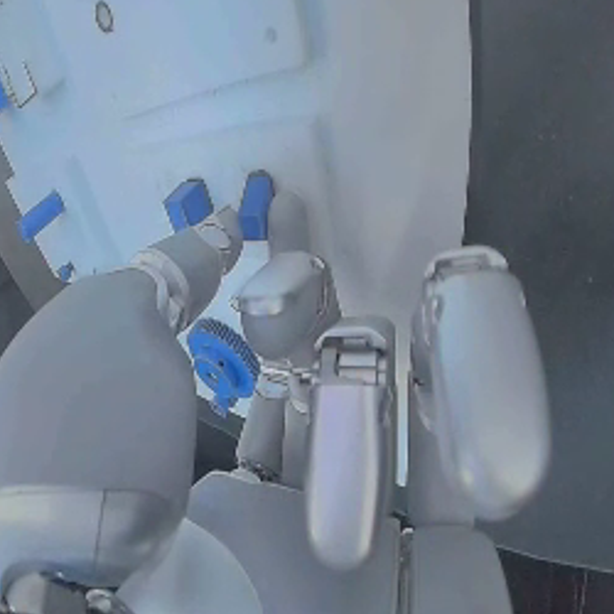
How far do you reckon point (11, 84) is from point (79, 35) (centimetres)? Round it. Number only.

8

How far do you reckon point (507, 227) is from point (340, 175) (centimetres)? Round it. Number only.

7

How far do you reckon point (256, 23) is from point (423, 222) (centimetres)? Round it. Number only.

8

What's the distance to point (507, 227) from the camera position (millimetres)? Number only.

115

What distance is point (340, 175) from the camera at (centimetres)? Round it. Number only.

12

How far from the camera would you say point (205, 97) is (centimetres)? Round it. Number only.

12

